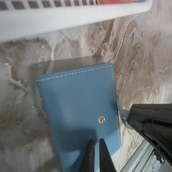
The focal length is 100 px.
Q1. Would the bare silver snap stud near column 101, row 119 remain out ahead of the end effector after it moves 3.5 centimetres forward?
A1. nope

